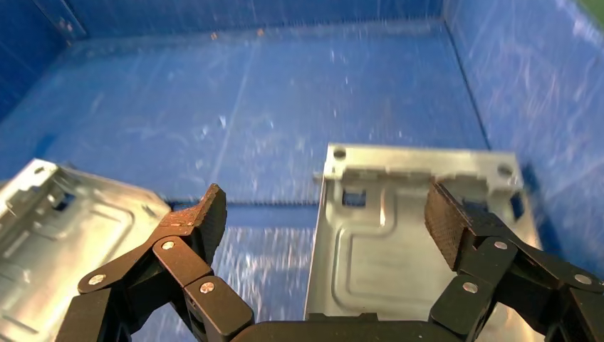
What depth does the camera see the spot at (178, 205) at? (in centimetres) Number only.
25
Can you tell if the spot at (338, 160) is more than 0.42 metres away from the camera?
no
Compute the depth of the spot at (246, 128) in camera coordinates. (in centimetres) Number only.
29
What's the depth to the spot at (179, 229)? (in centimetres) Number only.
11
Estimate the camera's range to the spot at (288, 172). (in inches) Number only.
10
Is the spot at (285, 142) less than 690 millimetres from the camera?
yes
